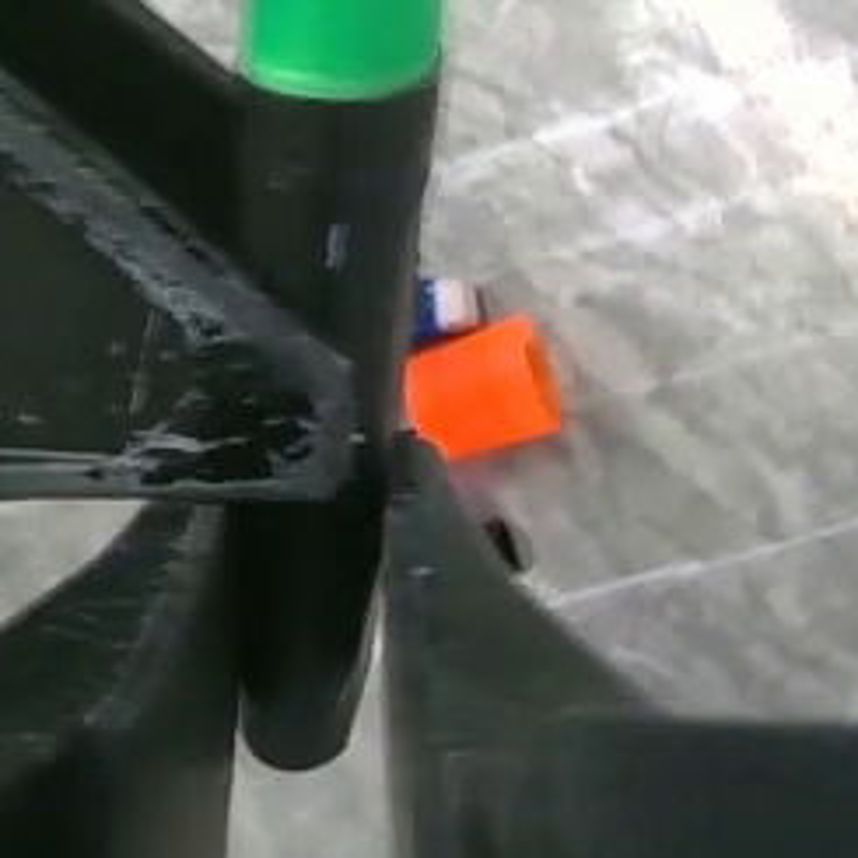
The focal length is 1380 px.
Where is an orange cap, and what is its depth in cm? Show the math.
Position in the image: (481, 393)
Edges: (462, 337), (499, 450)
Apparent size = sqrt((499 - 462)^2 + (450 - 337)^2) = 119 px
Actual size ≈ 2.7 cm
Depth = focal length * actual size / apparent size = 1380 * 2.7 / 119 = 31.3 cm
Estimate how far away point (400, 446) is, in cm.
13.8
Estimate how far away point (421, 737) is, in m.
0.073
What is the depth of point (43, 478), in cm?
11.8
